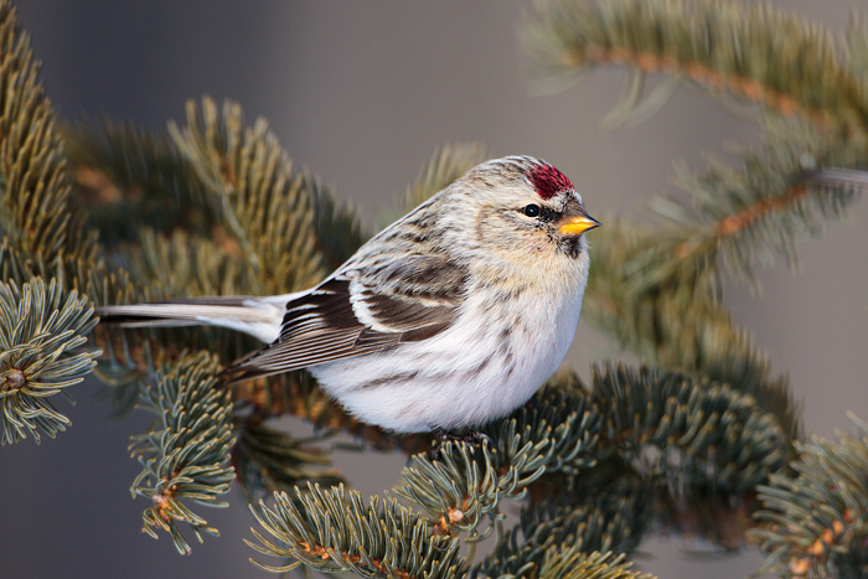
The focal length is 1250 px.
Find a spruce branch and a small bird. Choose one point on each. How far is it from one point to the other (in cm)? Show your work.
Spruce branch: at (743, 213), depth ~ 32.0 cm
Small bird: at (428, 305), depth ~ 29.6 cm
Gap across the image ~ 8.3 cm
Depth gap = 32.0 - 29.6 = 2.4 cm
Total distance = sqrt(gap across the image**2 + depth gap**2) = sqrt(8.3**2 + 2.4**2) = 8.6 cm
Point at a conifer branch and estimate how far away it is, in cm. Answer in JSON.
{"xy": [678, 321], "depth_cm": 32.0}
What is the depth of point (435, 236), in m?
0.309
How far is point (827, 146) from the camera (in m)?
0.315
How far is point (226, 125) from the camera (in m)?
0.297
